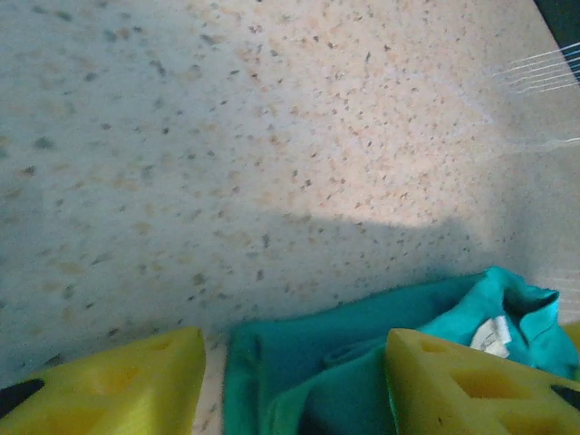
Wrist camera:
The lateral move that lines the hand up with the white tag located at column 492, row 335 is 0.08 m right.
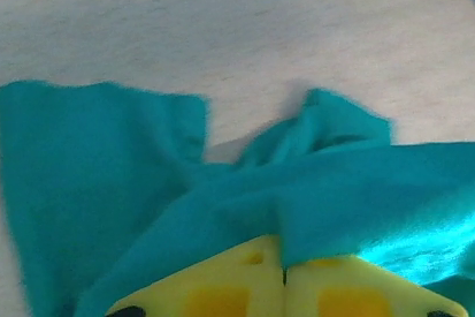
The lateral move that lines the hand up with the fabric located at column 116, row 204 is 0.11 m left.
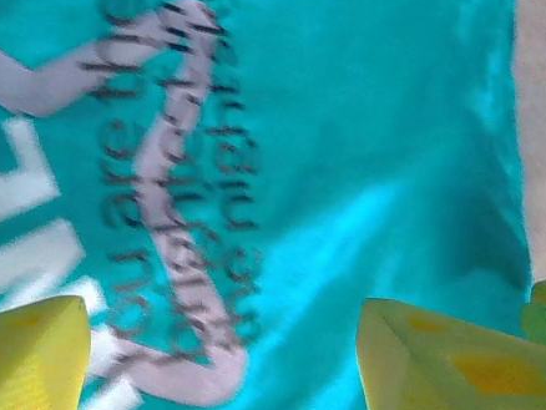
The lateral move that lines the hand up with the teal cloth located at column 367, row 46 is 0.07 m right.
